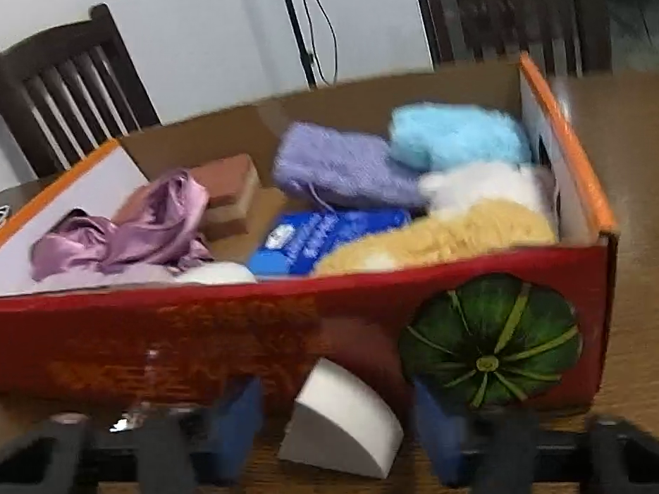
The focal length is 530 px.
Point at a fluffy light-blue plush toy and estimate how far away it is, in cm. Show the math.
Pixel: (432, 137)
Opposite edges: (390, 137), (524, 137)
Apparent size = 524 - 390 = 134 px
Physical size: about 7.4 cm
Depth = focal length * physical size / apparent size = 530 * 7.4 / 134 = 29.3 cm
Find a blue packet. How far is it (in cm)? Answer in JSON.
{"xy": [299, 239], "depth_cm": 26.1}
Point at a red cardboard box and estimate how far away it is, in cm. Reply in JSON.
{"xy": [161, 344], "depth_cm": 18.5}
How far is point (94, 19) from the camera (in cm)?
94.0
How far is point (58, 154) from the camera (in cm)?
81.5
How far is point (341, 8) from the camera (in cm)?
166.5
